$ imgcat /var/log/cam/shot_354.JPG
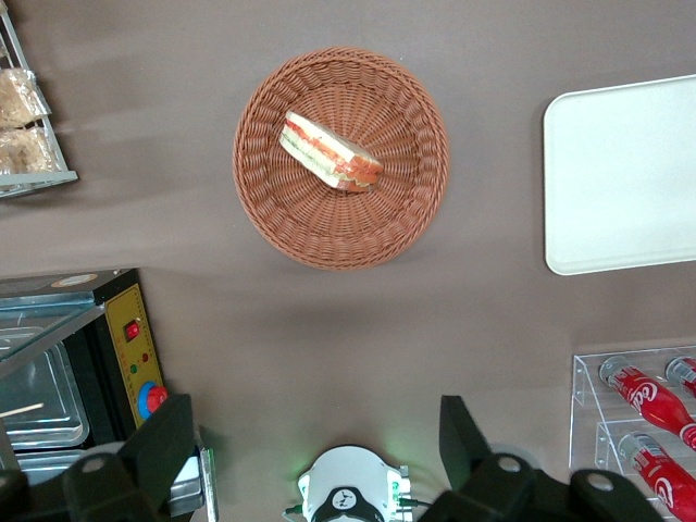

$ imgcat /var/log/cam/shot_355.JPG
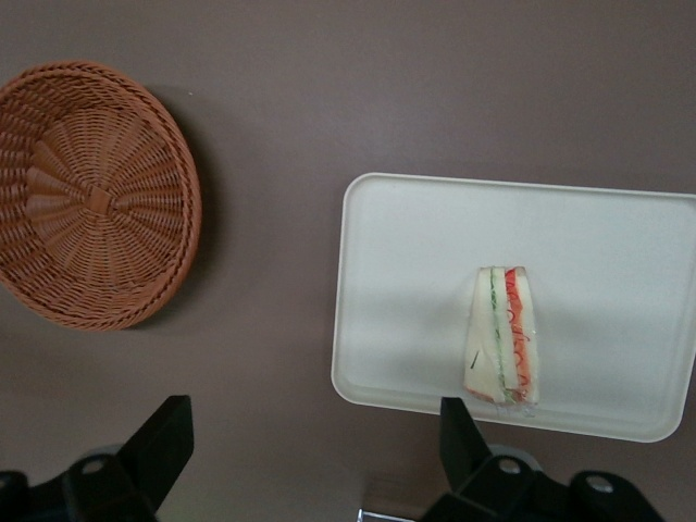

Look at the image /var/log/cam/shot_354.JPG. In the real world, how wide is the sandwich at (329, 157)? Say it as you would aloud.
Six centimetres
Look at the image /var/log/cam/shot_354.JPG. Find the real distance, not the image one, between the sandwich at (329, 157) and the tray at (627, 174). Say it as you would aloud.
Forty-four centimetres
